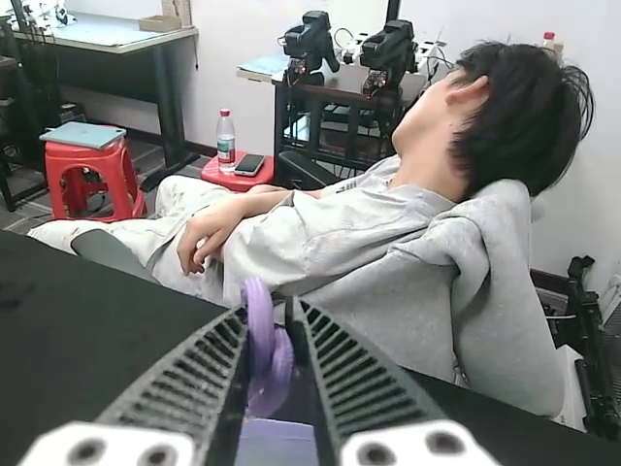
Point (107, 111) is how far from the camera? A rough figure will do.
It's about 269 centimeters away.
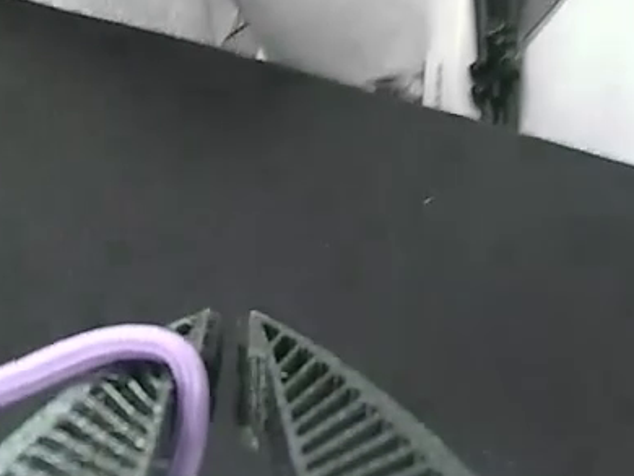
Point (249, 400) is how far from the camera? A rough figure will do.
It's about 12 centimeters away.
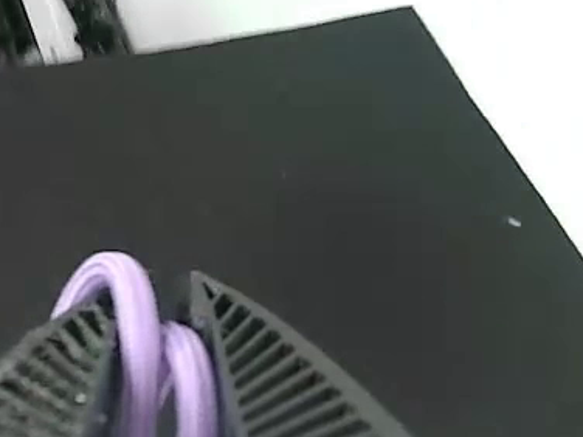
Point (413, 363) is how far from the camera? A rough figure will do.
It's about 36 centimeters away.
